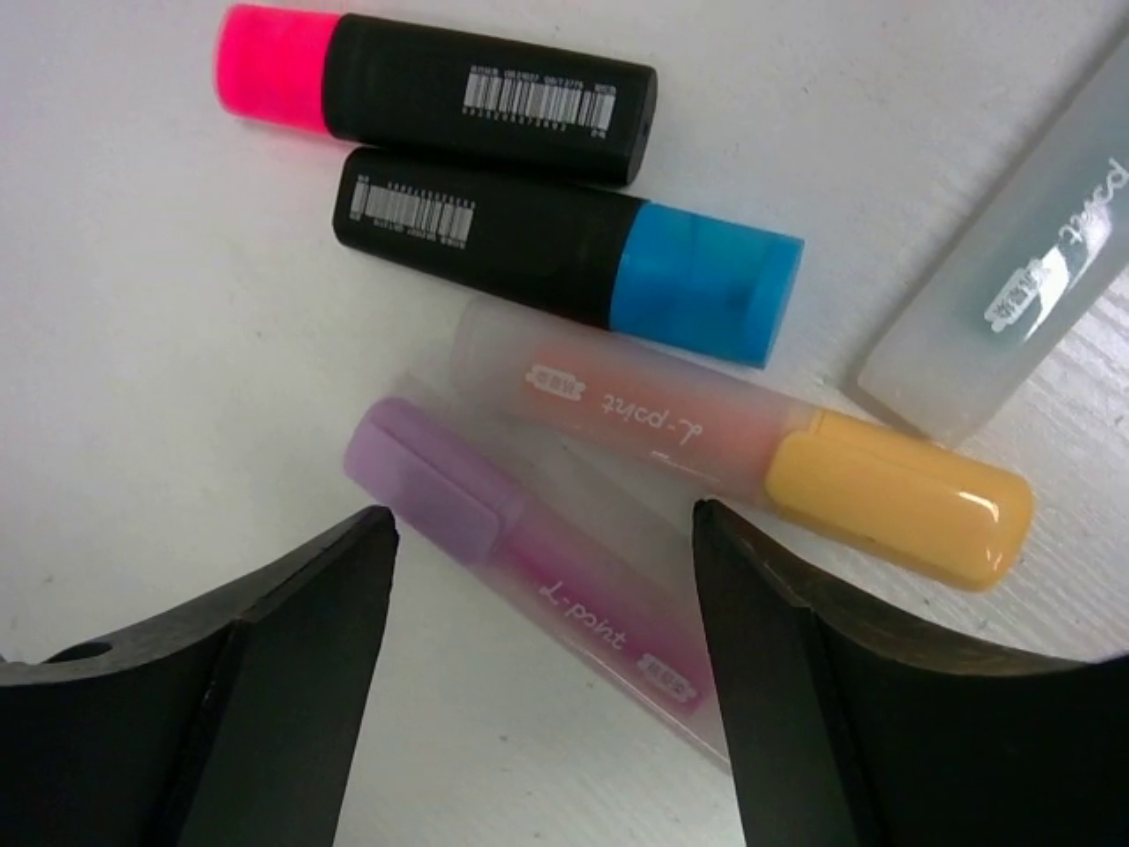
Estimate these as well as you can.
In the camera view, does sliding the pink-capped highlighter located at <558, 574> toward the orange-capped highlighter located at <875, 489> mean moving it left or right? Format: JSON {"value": "right"}
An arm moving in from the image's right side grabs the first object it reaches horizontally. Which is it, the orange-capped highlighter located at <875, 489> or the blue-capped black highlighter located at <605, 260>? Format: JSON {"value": "the orange-capped highlighter"}
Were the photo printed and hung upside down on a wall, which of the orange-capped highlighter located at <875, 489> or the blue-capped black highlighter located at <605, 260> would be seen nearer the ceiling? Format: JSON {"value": "the orange-capped highlighter"}
